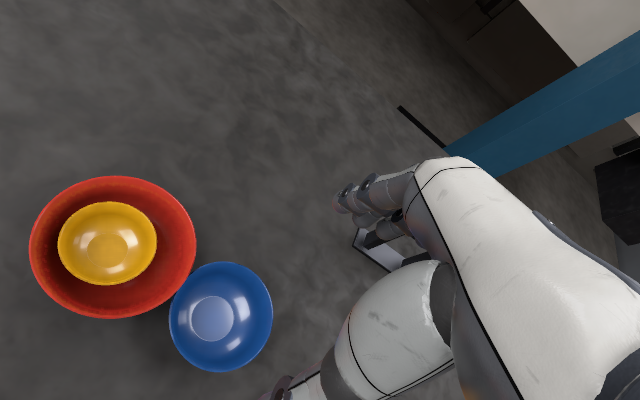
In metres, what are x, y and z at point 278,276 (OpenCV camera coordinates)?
(-0.059, 0.109, 0.523)

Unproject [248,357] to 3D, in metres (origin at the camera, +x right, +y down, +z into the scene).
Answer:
(-0.081, 0.178, 0.415)

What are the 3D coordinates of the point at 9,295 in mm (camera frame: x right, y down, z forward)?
(-305, 94, 360)

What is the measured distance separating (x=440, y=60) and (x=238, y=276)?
9.611 feet

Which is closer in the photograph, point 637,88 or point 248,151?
point 248,151

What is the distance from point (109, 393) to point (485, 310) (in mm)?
424

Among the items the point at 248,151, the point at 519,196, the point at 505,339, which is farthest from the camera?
the point at 519,196

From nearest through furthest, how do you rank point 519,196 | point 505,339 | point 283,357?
point 505,339
point 283,357
point 519,196

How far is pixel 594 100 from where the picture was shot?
4.741 feet

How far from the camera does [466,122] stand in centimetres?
276.5

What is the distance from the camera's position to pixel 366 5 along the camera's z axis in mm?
2613

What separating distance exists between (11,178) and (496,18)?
324.9 centimetres

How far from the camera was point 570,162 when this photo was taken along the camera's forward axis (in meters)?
3.541

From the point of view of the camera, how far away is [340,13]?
239.8 cm

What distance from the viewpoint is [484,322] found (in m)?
0.076

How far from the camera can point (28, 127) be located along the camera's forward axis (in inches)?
16.66

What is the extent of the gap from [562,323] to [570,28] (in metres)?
1.892

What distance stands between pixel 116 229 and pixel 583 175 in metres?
4.254

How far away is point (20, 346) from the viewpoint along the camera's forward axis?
35.1 centimetres

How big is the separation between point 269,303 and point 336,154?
0.323m

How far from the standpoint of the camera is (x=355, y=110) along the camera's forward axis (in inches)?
29.66

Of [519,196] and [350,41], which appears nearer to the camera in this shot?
[350,41]

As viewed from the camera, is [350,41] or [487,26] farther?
[487,26]
